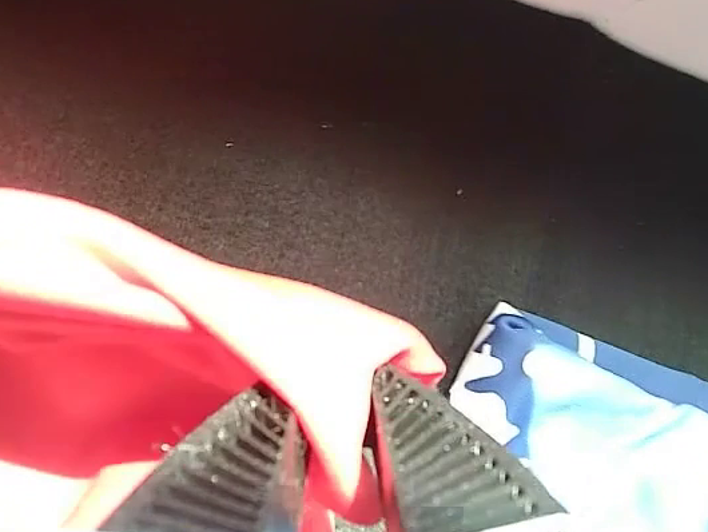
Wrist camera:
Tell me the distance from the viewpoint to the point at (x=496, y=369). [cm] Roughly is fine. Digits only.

21

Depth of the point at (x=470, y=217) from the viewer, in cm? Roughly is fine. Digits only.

24

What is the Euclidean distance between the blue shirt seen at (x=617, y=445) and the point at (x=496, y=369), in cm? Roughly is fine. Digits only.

5

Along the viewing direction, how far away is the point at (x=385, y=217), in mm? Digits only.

236

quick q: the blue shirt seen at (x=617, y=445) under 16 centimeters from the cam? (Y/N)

N

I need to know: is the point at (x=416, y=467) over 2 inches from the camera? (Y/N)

Y

